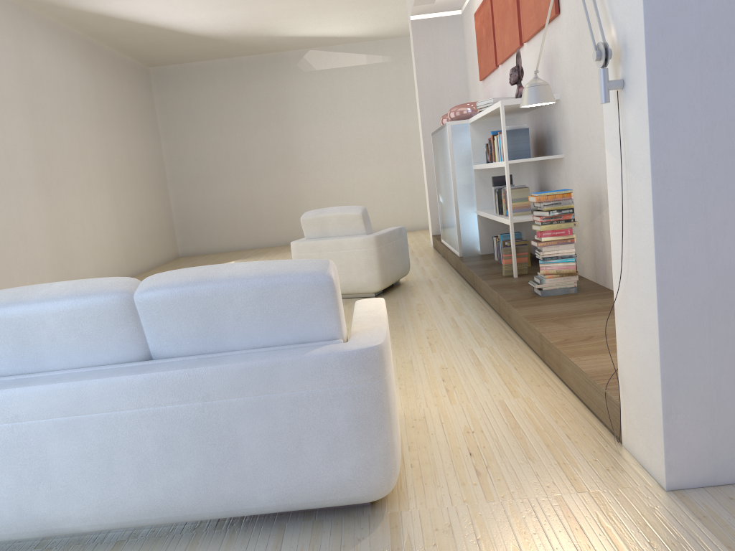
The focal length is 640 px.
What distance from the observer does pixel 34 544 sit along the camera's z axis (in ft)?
7.01

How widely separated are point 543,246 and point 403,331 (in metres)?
1.12

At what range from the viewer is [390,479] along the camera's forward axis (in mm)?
2041

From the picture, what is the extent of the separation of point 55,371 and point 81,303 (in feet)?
0.87

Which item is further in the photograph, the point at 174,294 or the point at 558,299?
the point at 558,299

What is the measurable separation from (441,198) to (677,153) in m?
5.99

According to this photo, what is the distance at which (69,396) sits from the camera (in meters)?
1.97

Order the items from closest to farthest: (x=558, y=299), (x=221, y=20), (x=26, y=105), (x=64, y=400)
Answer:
(x=64, y=400)
(x=558, y=299)
(x=26, y=105)
(x=221, y=20)

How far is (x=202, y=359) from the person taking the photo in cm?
204

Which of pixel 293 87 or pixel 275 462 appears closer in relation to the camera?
pixel 275 462

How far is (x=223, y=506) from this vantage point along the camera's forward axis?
203cm

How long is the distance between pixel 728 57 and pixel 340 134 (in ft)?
34.6

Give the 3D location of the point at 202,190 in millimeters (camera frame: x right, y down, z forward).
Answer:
(-3156, -1630, 12196)

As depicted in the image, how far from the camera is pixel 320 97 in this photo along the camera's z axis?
1193 centimetres

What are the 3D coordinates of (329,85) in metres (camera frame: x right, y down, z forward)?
(-0.70, -3.55, 11.90)

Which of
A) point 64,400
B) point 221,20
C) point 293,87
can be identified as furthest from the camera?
point 293,87

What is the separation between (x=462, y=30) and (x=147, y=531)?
8231 millimetres

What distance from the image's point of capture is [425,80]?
8.97m

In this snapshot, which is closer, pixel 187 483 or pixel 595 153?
pixel 187 483

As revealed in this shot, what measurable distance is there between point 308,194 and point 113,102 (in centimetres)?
381

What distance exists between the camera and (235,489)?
201cm

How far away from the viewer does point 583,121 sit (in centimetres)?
445

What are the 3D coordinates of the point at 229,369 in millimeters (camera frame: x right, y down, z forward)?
(-424, 287, 1952)
